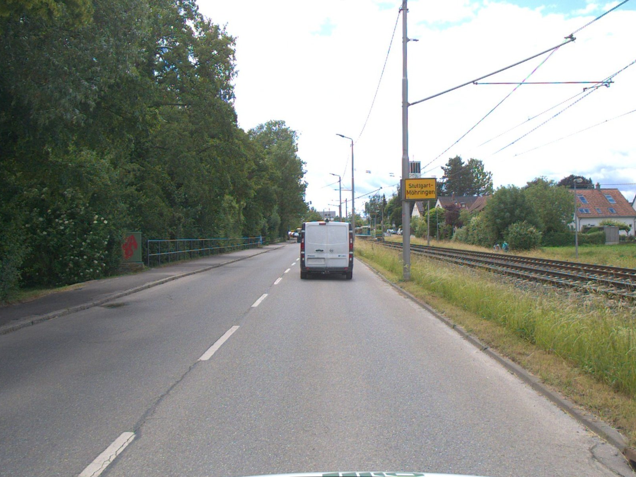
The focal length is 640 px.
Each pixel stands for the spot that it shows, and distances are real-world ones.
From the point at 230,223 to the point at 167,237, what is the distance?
20.6 metres

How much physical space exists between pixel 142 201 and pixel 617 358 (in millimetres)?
26291

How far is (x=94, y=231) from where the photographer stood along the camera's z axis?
25.2 meters

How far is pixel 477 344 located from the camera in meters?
9.00

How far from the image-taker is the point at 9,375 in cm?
742

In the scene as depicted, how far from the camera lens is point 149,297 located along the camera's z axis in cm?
1670

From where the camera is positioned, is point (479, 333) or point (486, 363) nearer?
point (486, 363)

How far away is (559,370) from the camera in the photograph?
6.77 meters

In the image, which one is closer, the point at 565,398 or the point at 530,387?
the point at 565,398

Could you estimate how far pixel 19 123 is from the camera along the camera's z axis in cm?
1714

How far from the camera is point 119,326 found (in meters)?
11.3

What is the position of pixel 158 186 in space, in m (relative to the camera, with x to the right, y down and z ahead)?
(-9.58, -2.99, 39.01)

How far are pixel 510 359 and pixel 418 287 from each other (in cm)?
941

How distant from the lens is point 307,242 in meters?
21.4

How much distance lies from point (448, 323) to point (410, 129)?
398 inches

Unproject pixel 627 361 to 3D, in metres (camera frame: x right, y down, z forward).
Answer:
(2.92, 1.11, 5.97)

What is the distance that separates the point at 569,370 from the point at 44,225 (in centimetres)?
2210

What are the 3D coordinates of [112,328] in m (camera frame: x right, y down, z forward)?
(-3.51, 1.47, 11.10)

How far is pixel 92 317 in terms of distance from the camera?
12.8 meters

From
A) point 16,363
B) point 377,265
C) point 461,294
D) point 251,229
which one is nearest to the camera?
point 16,363

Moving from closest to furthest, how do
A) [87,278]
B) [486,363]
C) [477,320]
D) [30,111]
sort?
1. [486,363]
2. [477,320]
3. [30,111]
4. [87,278]

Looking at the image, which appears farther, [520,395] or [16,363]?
[16,363]

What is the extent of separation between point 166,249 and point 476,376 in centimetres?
2847
